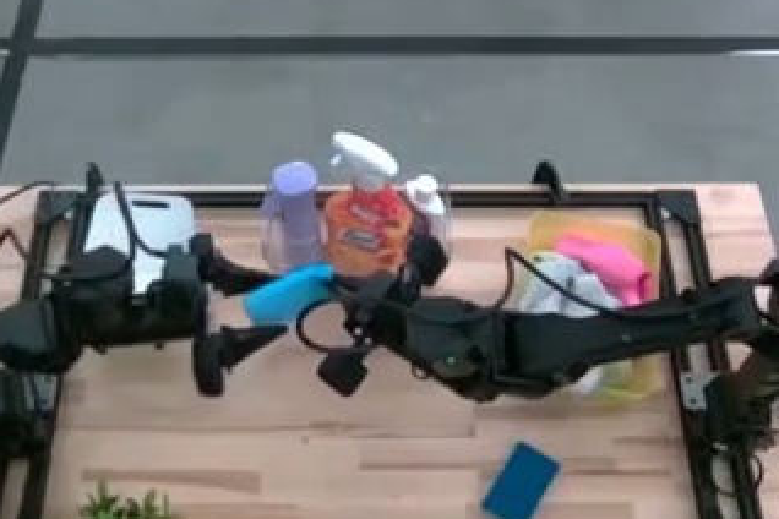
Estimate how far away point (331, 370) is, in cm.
78.1
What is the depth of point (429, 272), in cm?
81.8
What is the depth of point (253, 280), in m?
0.878
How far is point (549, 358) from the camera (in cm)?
72.5
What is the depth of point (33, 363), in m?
0.807
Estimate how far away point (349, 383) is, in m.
0.800
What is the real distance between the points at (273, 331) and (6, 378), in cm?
34.1
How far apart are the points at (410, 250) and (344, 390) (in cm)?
15.9
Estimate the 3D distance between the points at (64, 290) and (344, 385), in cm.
28.8
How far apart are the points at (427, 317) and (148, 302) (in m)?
0.312
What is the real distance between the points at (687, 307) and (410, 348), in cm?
25.4
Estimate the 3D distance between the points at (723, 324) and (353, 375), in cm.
34.7
